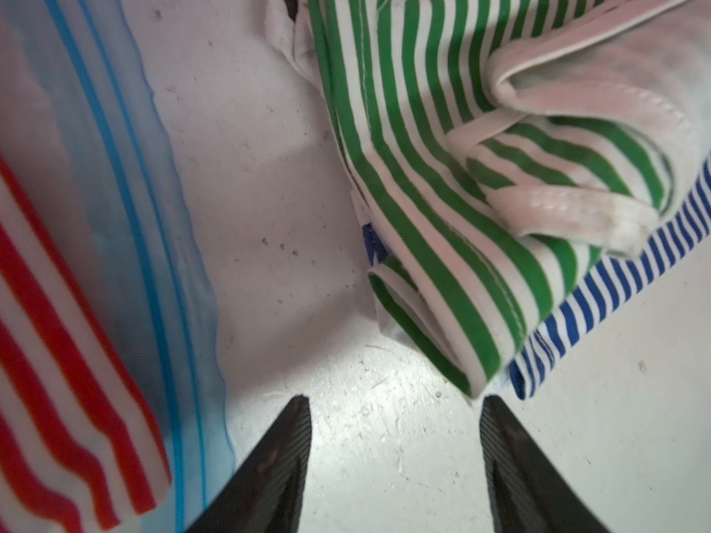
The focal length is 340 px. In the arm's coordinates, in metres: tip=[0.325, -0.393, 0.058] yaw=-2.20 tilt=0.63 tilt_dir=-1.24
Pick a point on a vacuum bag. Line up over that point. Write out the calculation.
Vacuum bag: at (36, 57)
Where the gripper would land: (351, 365)
Gap right in the image ≈ -0.096 m
Gap up in the image ≈ 0.096 m
Image right, in the arm's axes = (cos(yaw), sin(yaw)) = (cos(-2.20), sin(-2.20)) = (-0.589, -0.808)
Image up, in the arm's axes = (-sin(yaw), cos(yaw)) = (0.808, -0.589)
Move = gap right × image right + gap up × image up = -0.096 × (-0.589, -0.808) + 0.096 × (0.808, -0.589) = (0.134, 0.021) m
Target = tip + move = (0.325, -0.393) + (0.134, 0.021) = (0.459, -0.372) m
Distance to move = √(0.134² + 0.021²) = 0.136 m
Lined up before the move (within 0.02 m)? 0.136 ≥ 0.02, so no
